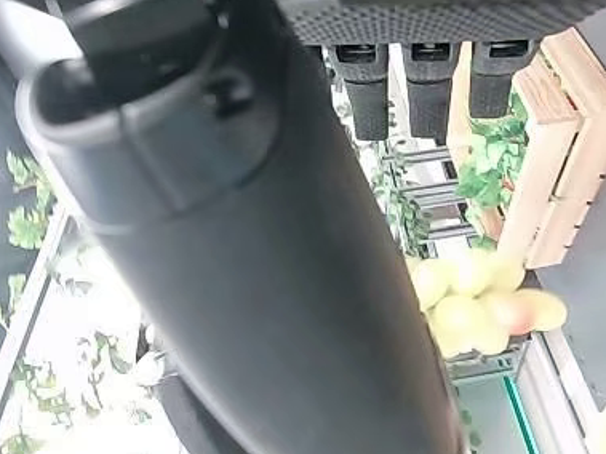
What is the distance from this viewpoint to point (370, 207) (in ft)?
0.221

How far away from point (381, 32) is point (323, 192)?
0.040 meters

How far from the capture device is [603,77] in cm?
56.9

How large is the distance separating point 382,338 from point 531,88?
2.052 ft

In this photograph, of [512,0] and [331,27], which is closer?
[512,0]

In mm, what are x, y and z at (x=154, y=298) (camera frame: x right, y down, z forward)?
(-18, 9, 65)

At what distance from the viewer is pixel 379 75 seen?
137mm

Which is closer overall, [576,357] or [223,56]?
[223,56]

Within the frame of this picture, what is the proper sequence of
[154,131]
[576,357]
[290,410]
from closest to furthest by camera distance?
[154,131], [290,410], [576,357]

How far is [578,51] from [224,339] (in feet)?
2.337

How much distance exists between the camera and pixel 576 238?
0.743 metres

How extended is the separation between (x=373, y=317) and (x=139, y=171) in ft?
0.120

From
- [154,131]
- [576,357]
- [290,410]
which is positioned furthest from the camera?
[576,357]

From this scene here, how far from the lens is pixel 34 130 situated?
2.10 inches

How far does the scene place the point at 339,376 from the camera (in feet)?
0.231

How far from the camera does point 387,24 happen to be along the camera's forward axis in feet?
0.257

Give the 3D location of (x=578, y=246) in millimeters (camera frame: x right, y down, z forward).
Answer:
(451, 34, 742)

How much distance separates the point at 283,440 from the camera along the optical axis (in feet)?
0.259

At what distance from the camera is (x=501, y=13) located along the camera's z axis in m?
0.069

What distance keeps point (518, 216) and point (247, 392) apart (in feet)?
2.233

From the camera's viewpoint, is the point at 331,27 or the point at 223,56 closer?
the point at 223,56

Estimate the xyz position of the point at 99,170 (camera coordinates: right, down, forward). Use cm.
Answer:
(-2.1, -0.6, 5.3)

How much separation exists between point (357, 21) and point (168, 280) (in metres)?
0.050
